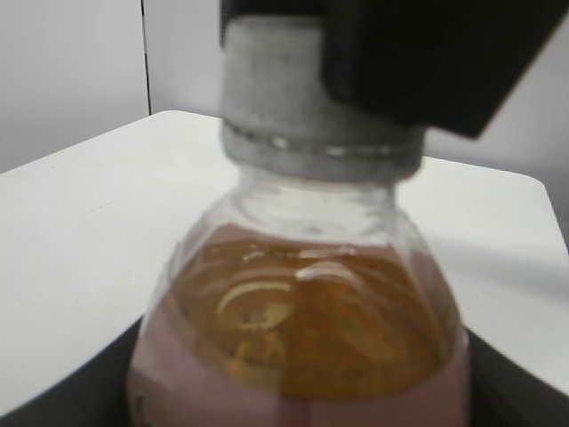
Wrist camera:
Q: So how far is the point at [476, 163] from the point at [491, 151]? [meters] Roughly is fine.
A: roughly 0.02 m
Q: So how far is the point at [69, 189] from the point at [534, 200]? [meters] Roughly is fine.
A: roughly 0.47 m
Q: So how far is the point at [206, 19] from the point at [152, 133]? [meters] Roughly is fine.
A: roughly 0.17 m
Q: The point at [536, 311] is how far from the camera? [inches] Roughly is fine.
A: roughly 12 in
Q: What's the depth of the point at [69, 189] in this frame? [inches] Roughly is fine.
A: roughly 17 in
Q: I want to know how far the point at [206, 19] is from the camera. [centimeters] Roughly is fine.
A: roughly 59 cm
